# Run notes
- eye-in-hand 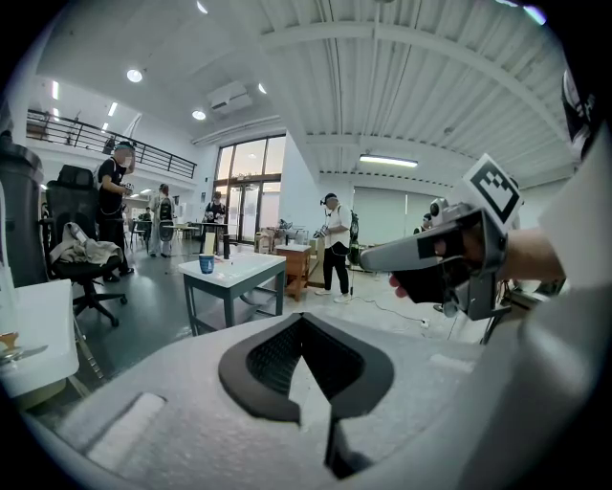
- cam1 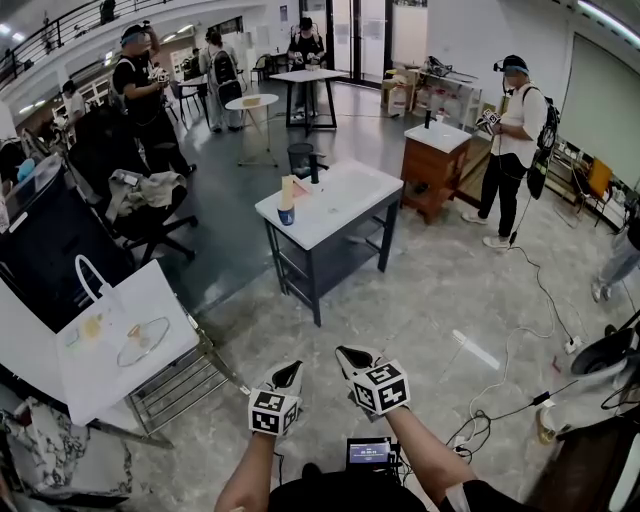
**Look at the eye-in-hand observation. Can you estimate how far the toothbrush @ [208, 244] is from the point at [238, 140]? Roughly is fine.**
6.6 metres.

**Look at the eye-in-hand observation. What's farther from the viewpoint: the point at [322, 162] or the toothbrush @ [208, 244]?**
The point at [322, 162].

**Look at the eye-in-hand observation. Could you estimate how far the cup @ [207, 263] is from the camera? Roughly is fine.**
0.6 metres.

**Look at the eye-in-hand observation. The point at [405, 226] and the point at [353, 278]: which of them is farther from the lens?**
The point at [405, 226].

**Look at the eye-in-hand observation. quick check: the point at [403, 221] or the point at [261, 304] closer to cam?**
The point at [261, 304].

